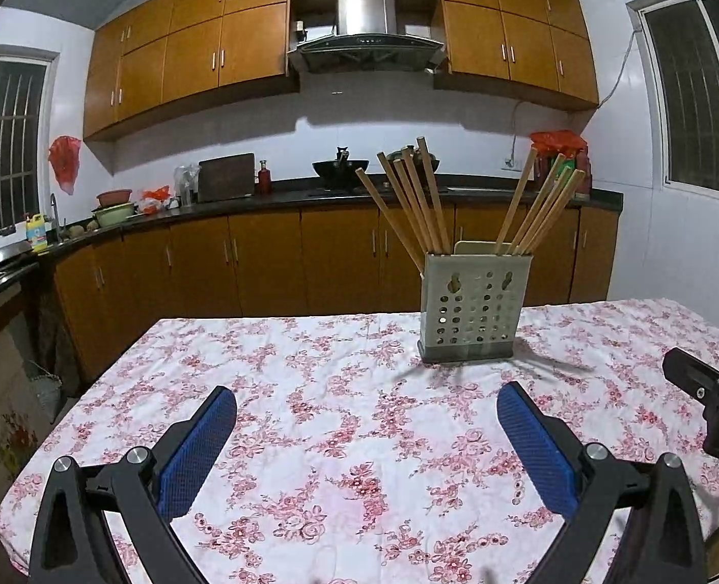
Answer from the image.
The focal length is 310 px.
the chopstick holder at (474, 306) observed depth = 0.36 m
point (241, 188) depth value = 1.90 m
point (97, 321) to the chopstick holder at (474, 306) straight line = 1.81 m
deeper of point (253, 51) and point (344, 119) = point (344, 119)
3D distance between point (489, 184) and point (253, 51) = 1.74 m
